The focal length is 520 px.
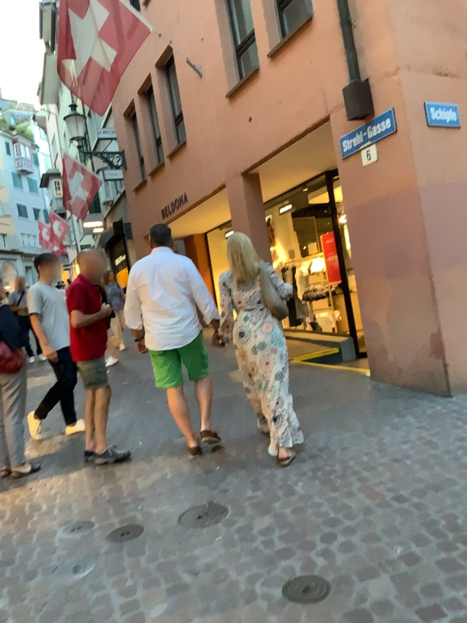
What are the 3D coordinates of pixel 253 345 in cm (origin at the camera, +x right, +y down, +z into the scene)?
(15, 29, 370)

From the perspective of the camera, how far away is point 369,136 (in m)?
4.60

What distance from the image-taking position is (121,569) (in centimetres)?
250

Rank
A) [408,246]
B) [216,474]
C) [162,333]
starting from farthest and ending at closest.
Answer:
[408,246], [162,333], [216,474]

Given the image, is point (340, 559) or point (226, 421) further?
point (226, 421)

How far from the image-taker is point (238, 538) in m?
2.63

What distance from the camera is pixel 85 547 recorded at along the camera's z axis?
277 centimetres

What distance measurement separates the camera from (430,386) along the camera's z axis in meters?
4.61

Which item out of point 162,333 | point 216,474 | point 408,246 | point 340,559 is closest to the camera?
point 340,559

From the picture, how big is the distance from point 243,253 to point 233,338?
63 cm

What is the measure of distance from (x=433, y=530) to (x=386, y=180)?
3147mm

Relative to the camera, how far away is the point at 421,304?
4.52m

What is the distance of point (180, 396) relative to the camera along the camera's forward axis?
157 inches

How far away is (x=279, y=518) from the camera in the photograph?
9.09 feet

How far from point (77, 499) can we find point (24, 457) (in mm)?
1075

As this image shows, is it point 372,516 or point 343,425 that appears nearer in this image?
point 372,516

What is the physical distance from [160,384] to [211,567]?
1.72 meters

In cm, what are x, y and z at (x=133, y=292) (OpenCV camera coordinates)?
(-75, -10, 391)

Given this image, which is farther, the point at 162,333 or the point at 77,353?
the point at 77,353

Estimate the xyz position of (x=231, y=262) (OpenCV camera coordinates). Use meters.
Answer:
(-0.01, -0.31, 3.82)

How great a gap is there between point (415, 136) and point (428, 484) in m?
2.97

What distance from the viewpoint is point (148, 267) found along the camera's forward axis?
12.7 feet

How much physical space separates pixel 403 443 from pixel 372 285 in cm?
183
